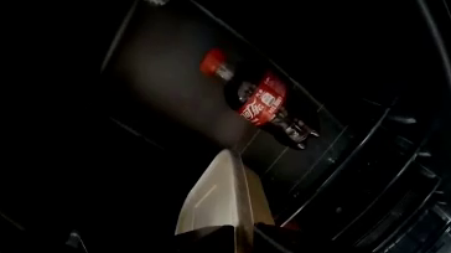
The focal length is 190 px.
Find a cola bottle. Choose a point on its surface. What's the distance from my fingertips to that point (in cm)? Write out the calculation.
Where the fingertips would meet: at (232, 221), depth ≈ 10.7 cm
Cola bottle: at (257, 93), depth ≈ 19.3 cm
Ahead = object depth - fingertip depth = 19.3 - 10.7 = 8.6 cm
Right of the fingertips ≈ 2.1 cm
Down from the fingertips ≈ -9.4 cm
Distance = √(ahead² + right² + down²) = √(8.6² + 2.1² + (-9.4)²) = 12.9 cm
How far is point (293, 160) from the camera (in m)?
0.456
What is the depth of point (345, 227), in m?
0.214
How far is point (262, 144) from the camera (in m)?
0.434
